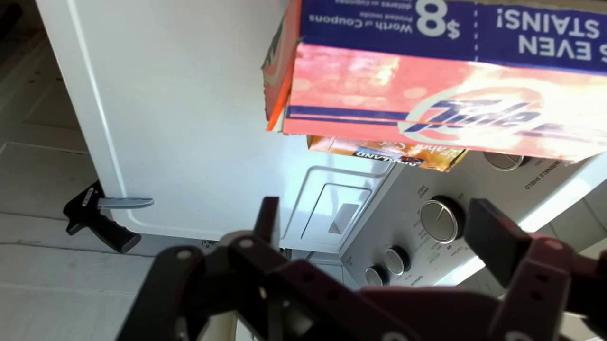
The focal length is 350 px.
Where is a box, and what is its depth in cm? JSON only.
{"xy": [427, 157], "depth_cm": 38.3}
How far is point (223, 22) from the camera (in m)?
0.406
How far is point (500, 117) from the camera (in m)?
0.215
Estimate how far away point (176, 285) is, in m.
0.093
